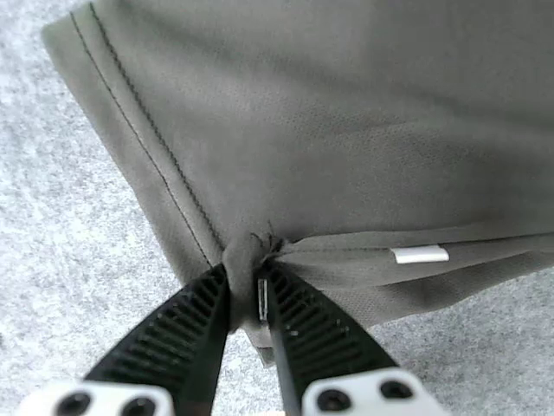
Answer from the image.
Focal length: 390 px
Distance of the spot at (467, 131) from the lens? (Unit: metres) About 0.142 m.
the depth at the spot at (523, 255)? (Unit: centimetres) About 15.8 cm.
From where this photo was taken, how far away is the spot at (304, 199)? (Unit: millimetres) About 152 mm.
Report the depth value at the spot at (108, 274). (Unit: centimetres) About 17.6 cm.
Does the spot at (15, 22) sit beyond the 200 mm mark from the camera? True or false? False.
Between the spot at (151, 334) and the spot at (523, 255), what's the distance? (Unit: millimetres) About 146 mm.
